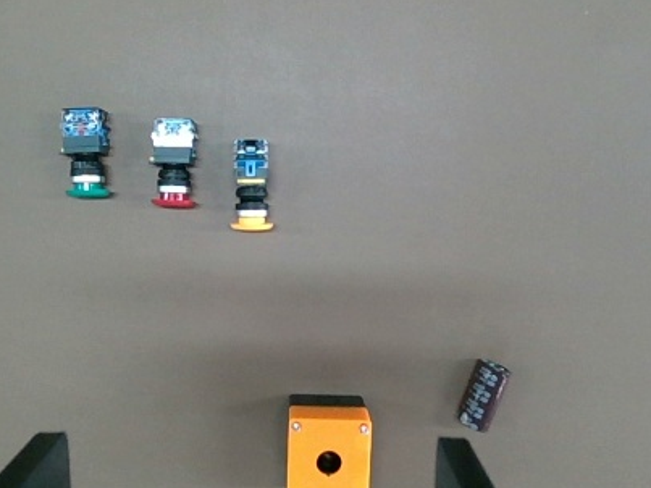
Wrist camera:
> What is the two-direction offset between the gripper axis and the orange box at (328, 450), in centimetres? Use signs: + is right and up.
(3.9, -17.7)
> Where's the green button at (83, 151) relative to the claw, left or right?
left
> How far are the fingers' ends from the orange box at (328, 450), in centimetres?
40.2
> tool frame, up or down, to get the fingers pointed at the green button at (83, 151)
up
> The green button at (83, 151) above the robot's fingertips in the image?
yes
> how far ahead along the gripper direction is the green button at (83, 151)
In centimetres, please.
39.7
